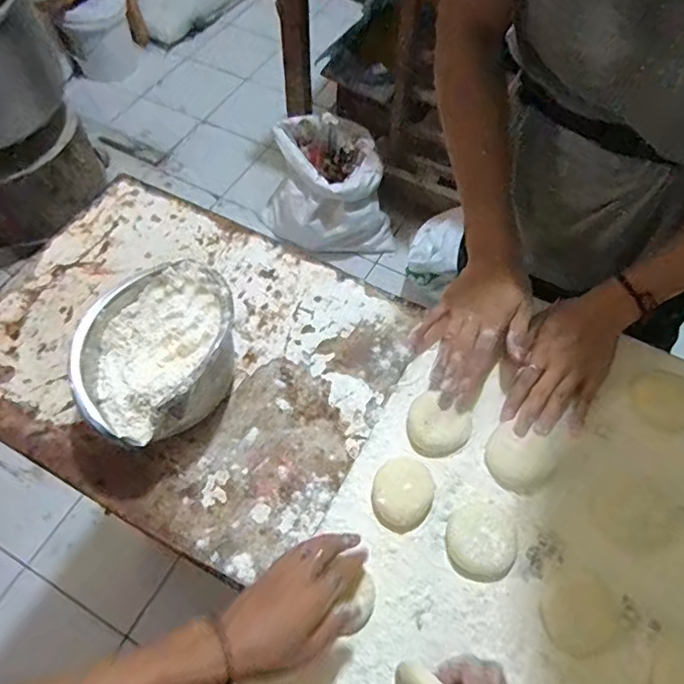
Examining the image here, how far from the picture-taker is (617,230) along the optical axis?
0.634 meters

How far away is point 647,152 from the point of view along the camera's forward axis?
23.01 inches

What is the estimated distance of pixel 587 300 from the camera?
609 mm

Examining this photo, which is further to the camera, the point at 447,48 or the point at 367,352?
the point at 367,352

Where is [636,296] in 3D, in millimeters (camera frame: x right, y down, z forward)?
(314, -49, 582)

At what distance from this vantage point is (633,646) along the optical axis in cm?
49.1

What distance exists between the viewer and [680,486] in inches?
21.91

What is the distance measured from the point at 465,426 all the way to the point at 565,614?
0.639 feet

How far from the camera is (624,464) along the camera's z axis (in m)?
0.570

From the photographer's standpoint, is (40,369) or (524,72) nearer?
(524,72)

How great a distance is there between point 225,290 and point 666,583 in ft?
1.733

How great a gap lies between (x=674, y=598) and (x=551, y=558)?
0.113 m

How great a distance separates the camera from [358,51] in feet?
5.226

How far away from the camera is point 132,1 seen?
2.131 m

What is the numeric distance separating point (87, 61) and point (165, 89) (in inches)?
11.44

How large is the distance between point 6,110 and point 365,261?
1.058 meters

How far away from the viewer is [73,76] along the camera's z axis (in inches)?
82.19

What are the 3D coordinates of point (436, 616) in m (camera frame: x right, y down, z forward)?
(0.087, 0.255, 0.507)

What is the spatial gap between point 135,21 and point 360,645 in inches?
95.62

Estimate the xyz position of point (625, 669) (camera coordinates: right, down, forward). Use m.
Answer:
(0.250, 0.289, 0.482)

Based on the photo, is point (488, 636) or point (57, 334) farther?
point (57, 334)

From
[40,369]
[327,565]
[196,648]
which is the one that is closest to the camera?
[196,648]

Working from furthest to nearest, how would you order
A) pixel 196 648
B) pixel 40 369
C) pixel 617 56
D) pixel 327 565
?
pixel 40 369 → pixel 617 56 → pixel 327 565 → pixel 196 648
